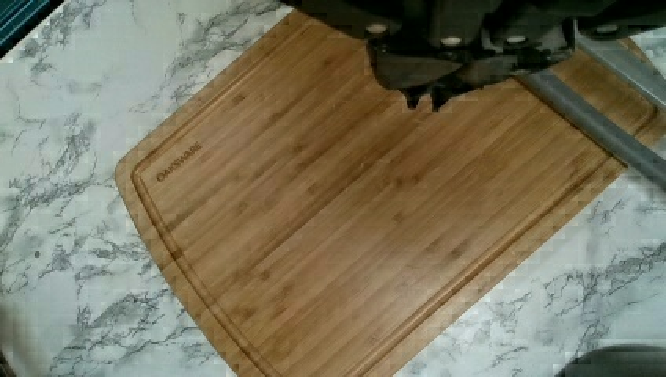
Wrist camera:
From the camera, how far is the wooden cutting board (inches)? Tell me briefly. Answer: The wooden cutting board lies at roughly 16.0 inches from the camera.
